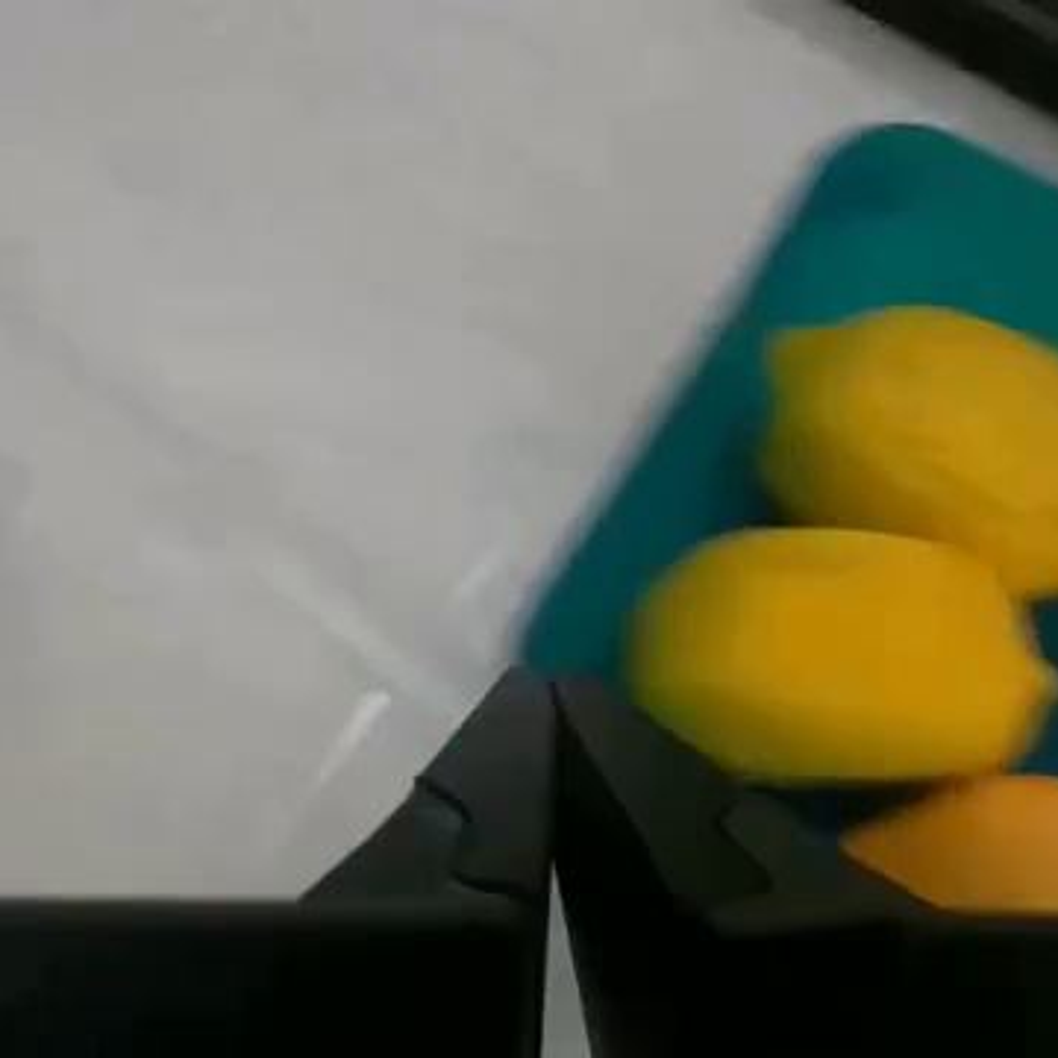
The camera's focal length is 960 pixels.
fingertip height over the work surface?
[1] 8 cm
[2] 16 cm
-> 1
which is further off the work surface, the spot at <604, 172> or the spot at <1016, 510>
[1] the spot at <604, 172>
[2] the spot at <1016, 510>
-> 2
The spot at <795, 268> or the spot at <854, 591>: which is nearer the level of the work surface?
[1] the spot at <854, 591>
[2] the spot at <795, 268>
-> 2
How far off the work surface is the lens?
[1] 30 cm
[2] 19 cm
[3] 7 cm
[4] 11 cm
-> 2
